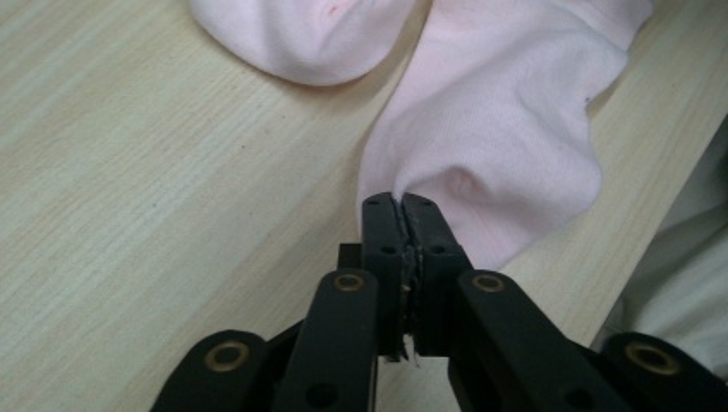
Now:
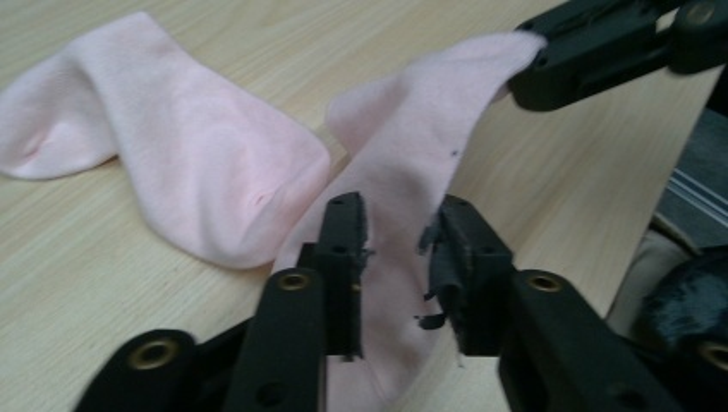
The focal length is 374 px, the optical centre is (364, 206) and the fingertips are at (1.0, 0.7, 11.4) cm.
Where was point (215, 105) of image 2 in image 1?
out of view
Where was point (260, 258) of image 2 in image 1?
[342, 73]
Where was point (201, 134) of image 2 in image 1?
out of view
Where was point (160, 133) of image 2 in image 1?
out of view
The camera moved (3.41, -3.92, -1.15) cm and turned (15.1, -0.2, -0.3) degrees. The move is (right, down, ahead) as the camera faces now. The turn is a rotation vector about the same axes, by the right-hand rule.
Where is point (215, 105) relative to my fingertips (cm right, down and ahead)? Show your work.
Same point in image 1: out of view, so can't triangulate
Estimated depth: about 17.9 cm
Right of the camera = (x - centre x) * depth / focal length = (215 - 364) * 17.9 / 374 = -7.1 cm
Down from the camera = (y - centre y) * depth / focal length = (105 - 206) * 17.9 / 374 = -4.8 cm
From the fingertips = (right, down, depth) - fingertips = (-7.1, -4.8, 17.9) - (1.0, 0.7, 11.4) = (-8.1, -5.5, 6.5) cm
If I closed now, would that point be between the fingertips? no
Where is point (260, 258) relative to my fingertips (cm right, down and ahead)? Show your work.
Same point in image 1: (342, 73)
Lens distortion: small
With the camera's turn undone = (342, 73) rotated by (-15.1, 0.2, 0.3) degrees = (345, 177)
Disparity in x = 345 - 260 = 85 px
Pixels from centre = 345 - 364 = -19 px
Depth = (focal length * move right - pixels from centre * move ahead) / disparity = (374 * 3.41 - (-19) * (-1.15)) / 85 = (1275.34 - 21.85) / 85 = 1253.49 / 85 = 14.7 cm
Right of the camera = (x - centre x) * depth / focal length = (260 - 364) * 14.7 / 374 = -4.1 cm
Down from the camera = (y - centre y) * depth / focal length = (258 - 206) * 14.7 / 374 = 2.0 cm
From the fingertips = (right, down, depth) - fingertips = (-4.1, 2.0, 14.7) - (1.0, 0.7, 11.4) = (-5.1, 1.3, 3.3) cm
If I closed now, would that point be between the fingertips? no
